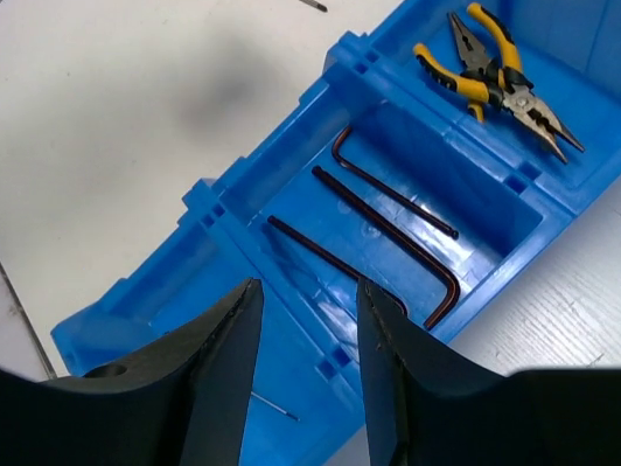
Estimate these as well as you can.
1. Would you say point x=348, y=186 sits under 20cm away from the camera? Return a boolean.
false
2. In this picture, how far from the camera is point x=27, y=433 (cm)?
~4.0cm
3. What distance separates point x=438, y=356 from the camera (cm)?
~8.4cm
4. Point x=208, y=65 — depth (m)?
~0.526m
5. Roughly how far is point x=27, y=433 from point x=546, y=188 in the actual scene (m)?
~0.265m
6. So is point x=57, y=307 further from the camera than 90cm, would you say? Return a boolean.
false
